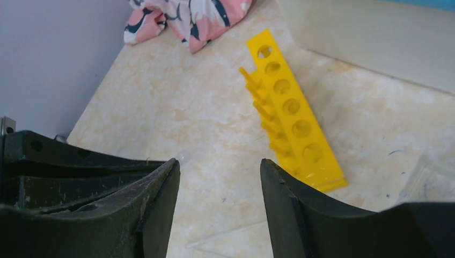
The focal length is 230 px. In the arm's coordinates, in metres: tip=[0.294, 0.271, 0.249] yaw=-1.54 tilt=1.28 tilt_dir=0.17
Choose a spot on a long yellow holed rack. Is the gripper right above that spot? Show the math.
Long yellow holed rack: pixel (299, 144)
Spot straight below the gripper: (291, 196)
Gap right in the image ≈ 0.031 m
Gap up in the image ≈ 0.048 m
Image right, in the arm's axes = (cos(yaw), sin(yaw)) = (cos(-1.54), sin(-1.54)) = (0.031, -1.000)
Image up, in the arm's axes = (-sin(yaw), cos(yaw)) = (1.000, 0.031)
Move = gap right × image right + gap up × image up = 0.031 × (0.031, -1.000) + 0.048 × (1.000, 0.031) = (0.049, -0.030) m
New position = tip + move = (0.294, 0.271) + (0.049, -0.030) = (0.343, 0.241) m
Length of the move = √(0.049² + (-0.030)²) = 0.057 m
Lined up (within 0.02 m)? 0.057 ≥ 0.02, so no
